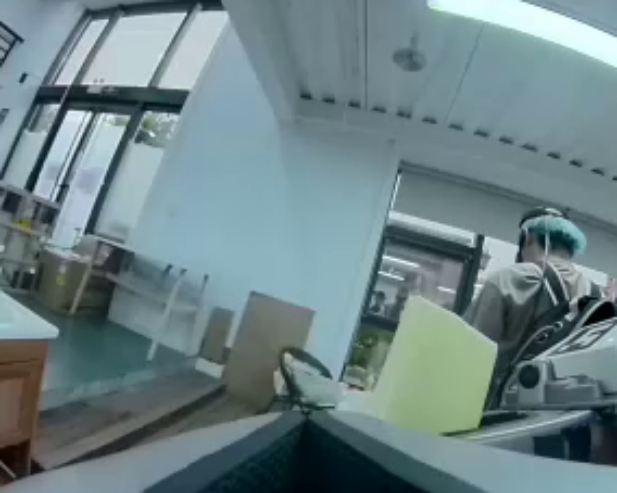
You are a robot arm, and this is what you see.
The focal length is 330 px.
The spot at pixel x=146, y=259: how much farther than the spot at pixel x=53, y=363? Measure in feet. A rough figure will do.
4 feet.
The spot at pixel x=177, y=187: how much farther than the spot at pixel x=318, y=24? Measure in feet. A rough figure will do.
3 feet.
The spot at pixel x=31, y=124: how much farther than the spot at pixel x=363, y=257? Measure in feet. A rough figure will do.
5 feet.
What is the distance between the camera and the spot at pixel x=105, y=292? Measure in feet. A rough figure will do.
9 feet.
